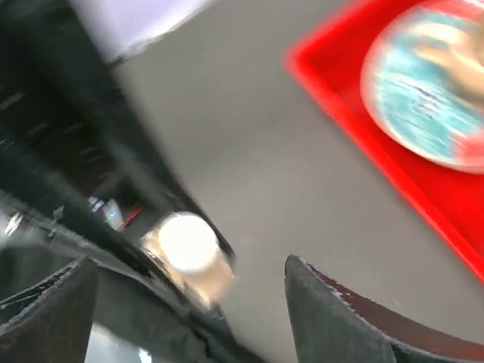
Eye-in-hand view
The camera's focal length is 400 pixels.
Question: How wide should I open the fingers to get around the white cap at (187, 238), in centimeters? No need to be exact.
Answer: The estimated width of the white cap at (187, 238) is 2 centimeters.

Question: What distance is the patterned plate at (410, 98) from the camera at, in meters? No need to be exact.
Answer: Relative to the camera, the patterned plate at (410, 98) sits at a depth of 0.48 meters.

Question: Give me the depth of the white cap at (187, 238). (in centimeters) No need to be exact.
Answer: The z-distance from the camera to the white cap at (187, 238) is 15 centimeters.

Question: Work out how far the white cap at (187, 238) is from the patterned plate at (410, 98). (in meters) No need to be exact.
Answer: The white cap at (187, 238) and the patterned plate at (410, 98) are 0.45 meters apart.

